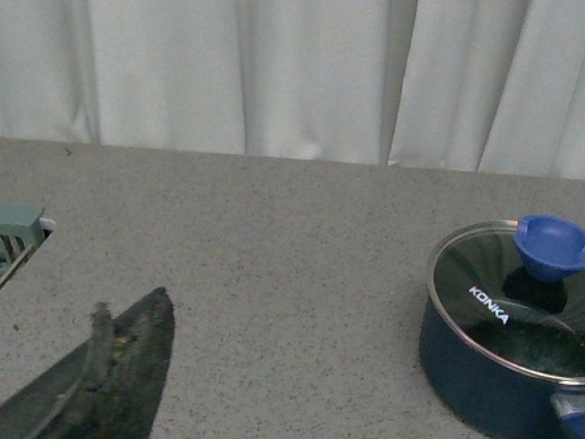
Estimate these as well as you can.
depth to the spot at column 532, row 48 (inches) = 23.3
depth to the spot at column 232, row 266 (inches) = 21.3
depth order the spot at column 38, row 85 vs the spot at column 534, row 357 - farther = spot at column 38, row 85
